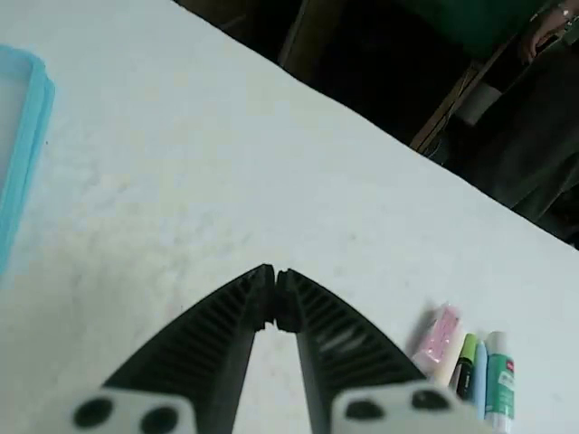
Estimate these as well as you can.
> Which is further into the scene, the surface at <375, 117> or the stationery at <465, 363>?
the surface at <375, 117>
